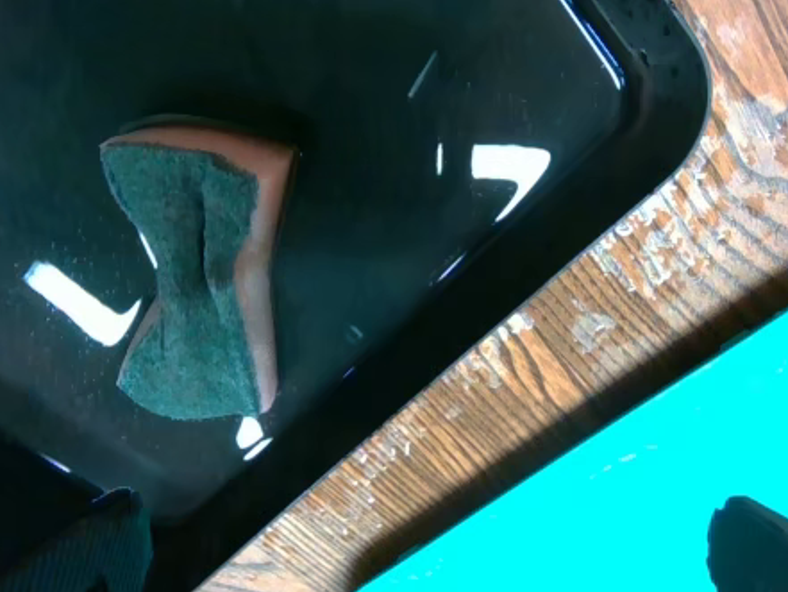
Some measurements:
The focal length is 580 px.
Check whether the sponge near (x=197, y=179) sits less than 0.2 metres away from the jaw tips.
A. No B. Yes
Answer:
B
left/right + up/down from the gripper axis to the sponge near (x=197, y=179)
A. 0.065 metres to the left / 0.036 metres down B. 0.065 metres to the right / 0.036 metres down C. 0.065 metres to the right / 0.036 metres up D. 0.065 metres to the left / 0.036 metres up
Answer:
D
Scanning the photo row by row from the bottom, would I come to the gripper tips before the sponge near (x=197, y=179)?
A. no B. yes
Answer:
B
